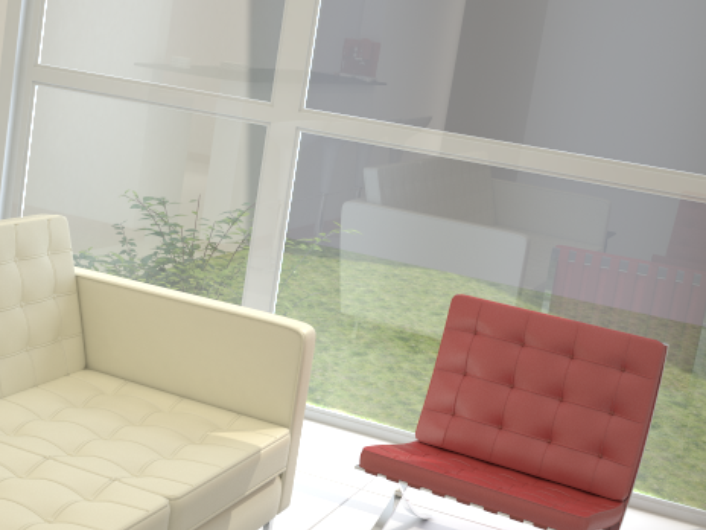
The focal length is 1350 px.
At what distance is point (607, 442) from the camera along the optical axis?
14.0 ft

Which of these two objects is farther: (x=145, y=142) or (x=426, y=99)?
(x=145, y=142)

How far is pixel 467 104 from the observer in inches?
209

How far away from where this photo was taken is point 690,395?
516cm

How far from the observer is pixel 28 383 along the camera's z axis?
393 cm

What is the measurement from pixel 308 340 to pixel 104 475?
873 mm

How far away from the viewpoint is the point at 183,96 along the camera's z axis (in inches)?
224

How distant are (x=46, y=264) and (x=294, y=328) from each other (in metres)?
0.79

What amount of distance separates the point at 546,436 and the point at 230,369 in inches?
40.8

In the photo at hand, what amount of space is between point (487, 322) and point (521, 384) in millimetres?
229

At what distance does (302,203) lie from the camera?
18.3ft

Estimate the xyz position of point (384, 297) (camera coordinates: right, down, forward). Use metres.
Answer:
(0.12, 0.13, 5.51)

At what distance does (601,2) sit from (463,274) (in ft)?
3.79

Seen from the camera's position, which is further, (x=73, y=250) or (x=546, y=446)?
(x=73, y=250)

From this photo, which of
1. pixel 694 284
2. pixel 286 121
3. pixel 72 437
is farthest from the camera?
pixel 286 121

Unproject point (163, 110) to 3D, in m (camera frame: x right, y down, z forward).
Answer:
(-0.82, -0.67, 5.75)

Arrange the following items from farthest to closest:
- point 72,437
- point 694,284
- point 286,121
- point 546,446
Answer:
point 286,121 > point 694,284 > point 546,446 > point 72,437

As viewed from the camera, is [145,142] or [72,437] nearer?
[72,437]

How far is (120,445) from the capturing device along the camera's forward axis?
11.8 feet

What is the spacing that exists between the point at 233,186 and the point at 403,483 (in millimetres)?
2032

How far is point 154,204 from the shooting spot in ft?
19.1

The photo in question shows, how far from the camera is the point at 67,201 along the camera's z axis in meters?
5.97

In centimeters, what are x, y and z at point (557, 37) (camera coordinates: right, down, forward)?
(76, -85, 516)
